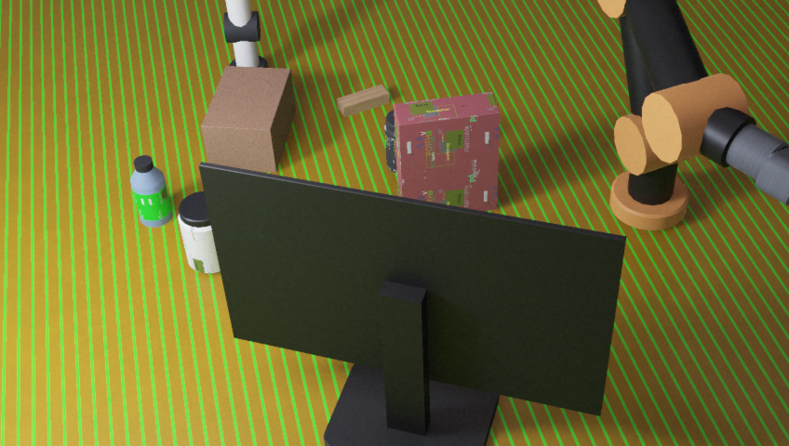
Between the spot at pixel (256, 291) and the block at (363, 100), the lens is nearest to the spot at pixel (256, 291).
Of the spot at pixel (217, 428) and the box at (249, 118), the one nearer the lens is the spot at pixel (217, 428).
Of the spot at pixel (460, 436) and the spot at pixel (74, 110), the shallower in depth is the spot at pixel (460, 436).
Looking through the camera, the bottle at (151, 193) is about one hundred eighty-five centimetres away.
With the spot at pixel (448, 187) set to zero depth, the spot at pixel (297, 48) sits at forty-two centimetres.
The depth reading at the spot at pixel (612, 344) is one hundred sixty-seven centimetres.
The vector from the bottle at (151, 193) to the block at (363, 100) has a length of forty-six centimetres.
